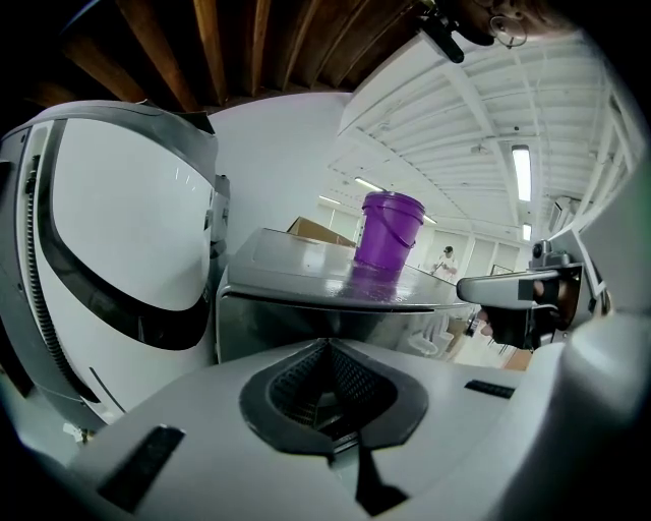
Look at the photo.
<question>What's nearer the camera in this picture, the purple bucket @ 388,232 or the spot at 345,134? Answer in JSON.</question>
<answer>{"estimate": "purple bucket @ 388,232"}</answer>
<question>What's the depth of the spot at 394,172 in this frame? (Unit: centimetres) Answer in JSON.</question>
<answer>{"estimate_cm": 290.5}</answer>
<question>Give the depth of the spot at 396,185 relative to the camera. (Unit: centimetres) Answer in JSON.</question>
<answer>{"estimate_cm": 355.2}</answer>
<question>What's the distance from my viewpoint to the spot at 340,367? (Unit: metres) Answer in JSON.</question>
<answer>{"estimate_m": 0.091}</answer>
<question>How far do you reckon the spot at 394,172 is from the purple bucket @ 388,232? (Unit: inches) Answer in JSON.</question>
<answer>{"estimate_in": 135.9}</answer>
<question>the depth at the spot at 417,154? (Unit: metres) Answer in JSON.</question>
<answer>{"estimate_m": 2.073}</answer>
